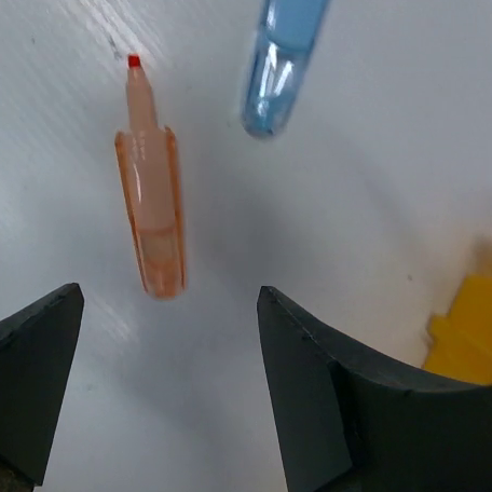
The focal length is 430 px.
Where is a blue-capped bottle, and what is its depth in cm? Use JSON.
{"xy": [294, 7], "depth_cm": 17.2}
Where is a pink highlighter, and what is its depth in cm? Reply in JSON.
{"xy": [147, 149], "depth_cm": 18.9}
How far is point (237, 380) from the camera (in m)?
0.244
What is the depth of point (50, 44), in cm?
18.0
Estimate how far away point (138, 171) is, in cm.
19.0
